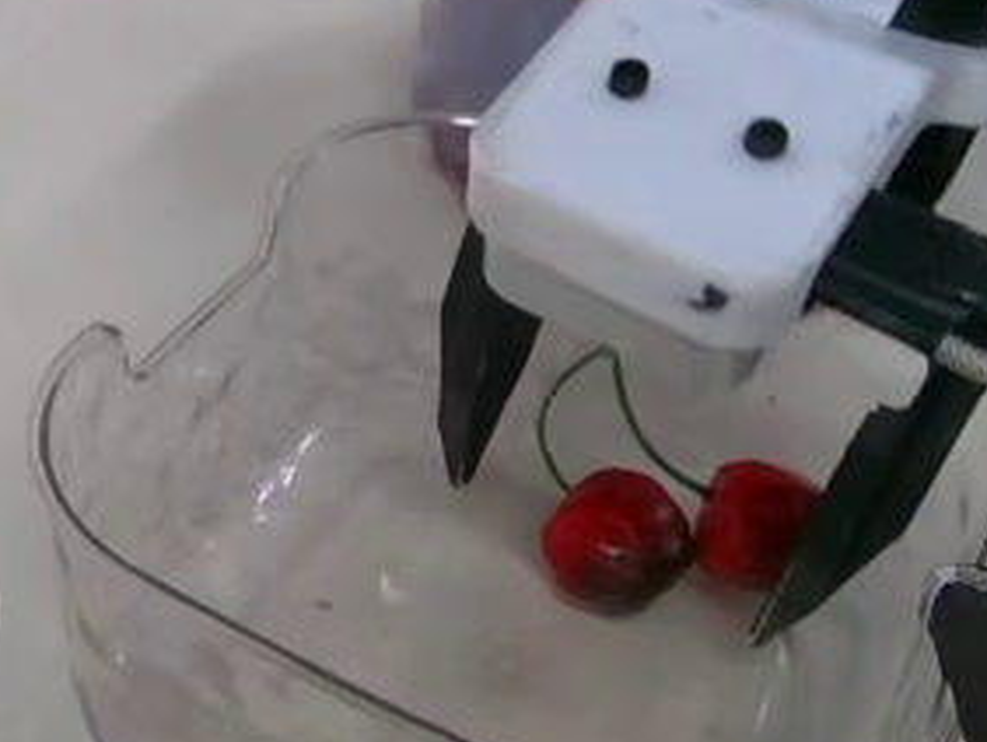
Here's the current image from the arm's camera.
Check whether the width of the red cherry at 617,540 is under 0.014 meters. Answer yes or no.
no

I'd like the distance from the camera to the red cherry at 617,540.
0.279 meters from the camera.

